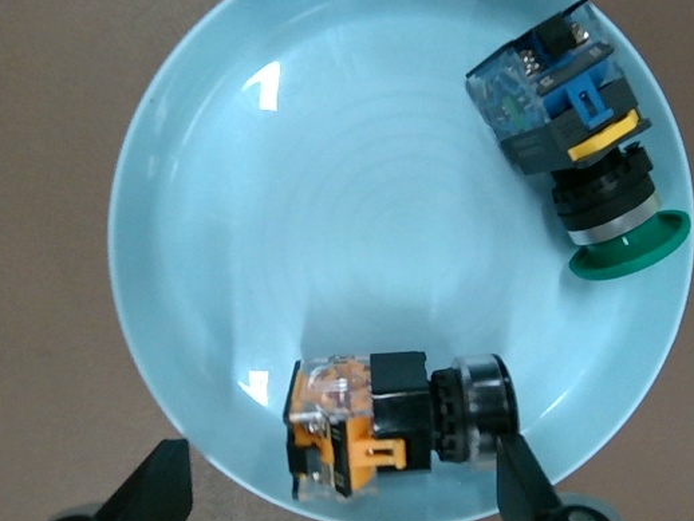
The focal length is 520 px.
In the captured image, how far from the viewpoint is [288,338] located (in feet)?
0.58

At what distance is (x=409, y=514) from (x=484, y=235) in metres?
0.10

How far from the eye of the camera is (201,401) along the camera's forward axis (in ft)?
0.55

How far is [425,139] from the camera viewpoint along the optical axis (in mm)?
173

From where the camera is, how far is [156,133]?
154 mm

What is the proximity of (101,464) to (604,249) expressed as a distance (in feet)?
0.59

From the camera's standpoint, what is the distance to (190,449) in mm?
183

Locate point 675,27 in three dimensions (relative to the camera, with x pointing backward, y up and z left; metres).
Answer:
(-0.175, 0.083, -0.117)

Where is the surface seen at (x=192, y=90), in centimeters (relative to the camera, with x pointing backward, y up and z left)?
(-15.7, 5.1, 4.6)

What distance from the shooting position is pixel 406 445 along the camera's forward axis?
149 mm

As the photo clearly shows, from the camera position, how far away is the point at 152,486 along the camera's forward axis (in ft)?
0.42

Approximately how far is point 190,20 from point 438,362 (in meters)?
0.14

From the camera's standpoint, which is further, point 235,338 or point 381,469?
point 235,338

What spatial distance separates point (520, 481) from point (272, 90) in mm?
134

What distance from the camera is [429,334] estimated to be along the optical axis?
18.2cm

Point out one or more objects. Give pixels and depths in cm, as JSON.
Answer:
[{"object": "blue dish", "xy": [389, 193], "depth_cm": 17.5}, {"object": "switch", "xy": [389, 425], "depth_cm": 14.8}]

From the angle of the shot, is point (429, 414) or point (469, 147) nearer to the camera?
point (429, 414)
